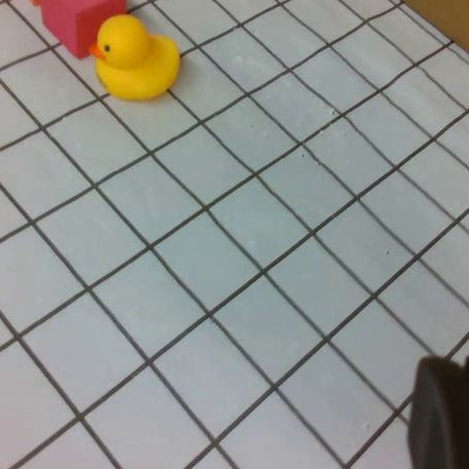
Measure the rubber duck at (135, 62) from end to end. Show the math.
Physical size ≈ 4.9 cm
Endpoints: (97, 39), (170, 85)
Size in the image = sqrt((170 - 97)^2 + (85 - 39)^2) = 86 px
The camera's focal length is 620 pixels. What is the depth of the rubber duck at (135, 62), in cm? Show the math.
Distance = focal length * physical size / size in the image = 620 * 4.9 / 86 = 35.3 cm
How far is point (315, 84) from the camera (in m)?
0.412
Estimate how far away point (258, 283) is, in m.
0.332
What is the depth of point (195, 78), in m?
0.396
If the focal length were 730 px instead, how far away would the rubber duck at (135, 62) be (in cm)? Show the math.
Distance = focal length * physical size / size in the image = 730 * 4.9 / 86 = 41.6 cm
